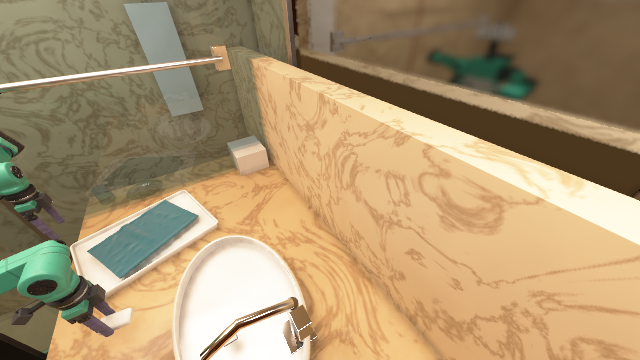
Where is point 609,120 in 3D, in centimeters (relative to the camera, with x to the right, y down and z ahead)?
(46.4, -9.5, 38.0)

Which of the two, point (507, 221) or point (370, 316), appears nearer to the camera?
point (507, 221)

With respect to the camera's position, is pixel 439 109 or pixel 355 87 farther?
pixel 355 87

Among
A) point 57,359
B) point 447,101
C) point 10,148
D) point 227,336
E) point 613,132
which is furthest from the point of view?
point 10,148

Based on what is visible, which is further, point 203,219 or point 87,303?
point 203,219

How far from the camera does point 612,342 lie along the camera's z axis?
1.063 ft

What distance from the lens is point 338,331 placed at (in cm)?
74.8

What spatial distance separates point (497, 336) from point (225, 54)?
136.1 centimetres

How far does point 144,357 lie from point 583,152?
3.890 ft

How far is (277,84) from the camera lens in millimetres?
1030

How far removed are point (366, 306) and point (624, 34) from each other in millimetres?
837

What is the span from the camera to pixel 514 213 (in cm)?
37.5

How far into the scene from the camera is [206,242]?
3.430ft

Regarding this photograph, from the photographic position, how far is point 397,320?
767 millimetres

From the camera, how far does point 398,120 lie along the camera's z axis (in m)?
0.560

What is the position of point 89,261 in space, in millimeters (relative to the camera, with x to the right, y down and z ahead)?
(-952, 337, 980)

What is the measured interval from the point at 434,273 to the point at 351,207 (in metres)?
0.333

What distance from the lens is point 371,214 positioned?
0.739m

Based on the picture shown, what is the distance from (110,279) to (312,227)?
2.651 feet

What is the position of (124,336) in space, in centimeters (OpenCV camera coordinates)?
(-62.6, 50.1, 75.9)

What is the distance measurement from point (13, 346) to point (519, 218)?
1.872m

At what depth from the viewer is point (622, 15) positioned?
33.6 cm

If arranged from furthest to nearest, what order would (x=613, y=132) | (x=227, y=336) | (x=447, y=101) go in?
(x=447, y=101) → (x=227, y=336) → (x=613, y=132)
